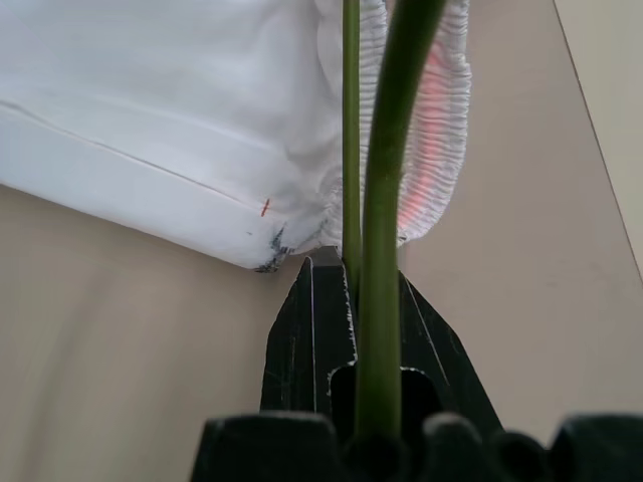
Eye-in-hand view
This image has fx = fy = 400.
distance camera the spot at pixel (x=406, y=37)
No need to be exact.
approximately 6 cm
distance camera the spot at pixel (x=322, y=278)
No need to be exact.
approximately 7 cm
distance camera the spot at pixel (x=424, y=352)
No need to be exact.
approximately 6 cm
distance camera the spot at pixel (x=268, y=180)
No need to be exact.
approximately 16 cm
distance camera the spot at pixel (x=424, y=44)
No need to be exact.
approximately 6 cm
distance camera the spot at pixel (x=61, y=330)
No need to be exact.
approximately 16 cm
